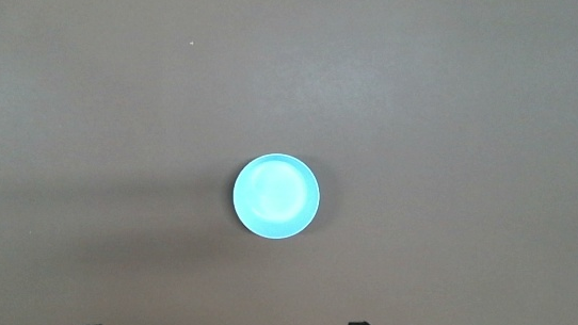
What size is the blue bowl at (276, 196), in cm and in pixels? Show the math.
Physical size: about 12.5 cm
Edges: (233, 196), (320, 196)
Size in pixels = 320 - 233 = 87 px
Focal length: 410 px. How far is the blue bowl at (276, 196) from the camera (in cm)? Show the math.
Depth = focal length * physical size / size in pixels = 410 * 12.5 / 87 = 58.9 cm
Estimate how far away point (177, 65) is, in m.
0.597
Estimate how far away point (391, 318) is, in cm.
64.0
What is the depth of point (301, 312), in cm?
64.3
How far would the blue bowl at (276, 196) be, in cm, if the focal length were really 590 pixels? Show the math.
Depth = focal length * physical size / size in pixels = 590 * 12.5 / 87 = 84.8 cm
